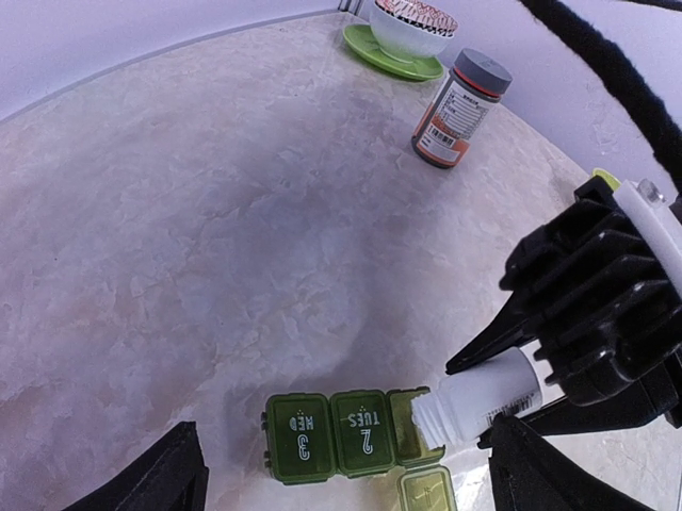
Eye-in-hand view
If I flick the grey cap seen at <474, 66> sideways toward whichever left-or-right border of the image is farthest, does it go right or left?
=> Left
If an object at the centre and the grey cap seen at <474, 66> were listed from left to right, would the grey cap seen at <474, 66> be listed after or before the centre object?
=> After
